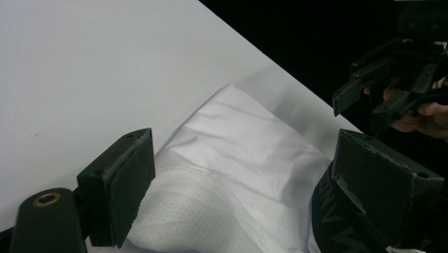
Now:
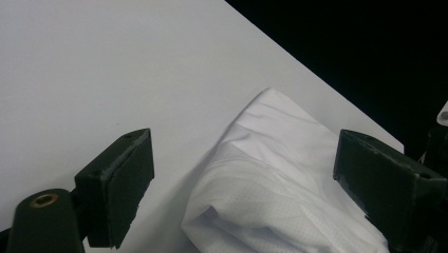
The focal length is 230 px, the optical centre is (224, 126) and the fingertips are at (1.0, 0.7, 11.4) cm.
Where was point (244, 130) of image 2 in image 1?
[192, 133]
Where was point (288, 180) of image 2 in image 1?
[239, 185]
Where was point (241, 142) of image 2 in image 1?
[184, 148]
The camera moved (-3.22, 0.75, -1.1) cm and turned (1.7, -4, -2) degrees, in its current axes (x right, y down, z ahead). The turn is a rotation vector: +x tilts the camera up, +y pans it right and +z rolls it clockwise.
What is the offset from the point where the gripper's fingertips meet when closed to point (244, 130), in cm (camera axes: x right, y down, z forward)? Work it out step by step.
In image 1: (192, 133)
Lens distortion: small
With the camera's turn undone = (192, 133) rotated by (-1.7, 4, 2) degrees = (208, 139)
Parallax in x = 208 − 244 = -36 px
Pixels from centre = 208 − 224 = -16 px
Depth = (focal length × move right − pixels from centre × move ahead) ÷ parallax = (230 × (-3.22) − (-16) × (-1.1)) ÷ (-36) = (-740.6 − 17.6) ÷ (-36) = -758.2 ÷ (-36) = 21.1 cm
Right of the camera = (x − centre x) × depth ÷ focal length = (244 − 224) × 21.1 ÷ 230 = 1.8 cm
Down from the camera = (y − centre y) × depth ÷ focal length = (130 − 126) × 21.1 ÷ 230 = 0.4 cm
From the fingertips = (right, down, depth) − fingertips = (1.8, 0.4, 21.1) − (1.0, 0.7, 11.4) = (0.8, -0.3, 9.7) cm
Between the fingers? no
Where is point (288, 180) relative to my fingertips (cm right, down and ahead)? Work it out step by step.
In image 1: (239, 185)
Lens distortion: small
With the camera's turn undone = (239, 185) rotated by (-1.7, 4, 2) degrees = (253, 194)
Parallax in x = 253 − 288 = -35 px
Pixels from centre = 253 − 224 = 29 px
Depth = (focal length × move right − pixels from centre × move ahead) ÷ parallax = (230 × (-3.22) − 29 × (-1.1)) ÷ (-35) = (-740.6 − (-31.9)) ÷ (-35) = -708.7 ÷ (-35) = 20.2 cm
Right of the camera = (x − centre x) × depth ÷ focal length = (288 − 224) × 20.2 ÷ 230 = 5.6 cm
Down from the camera = (y − centre y) × depth ÷ focal length = (180 − 126) × 20.2 ÷ 230 = 4.7 cm
From the fingertips = (right, down, depth) − fingertips = (5.6, 4.7, 20.2) − (1.0, 0.7, 11.4) = (4.6, 4.0, 8.8) cm
Between the fingers? no
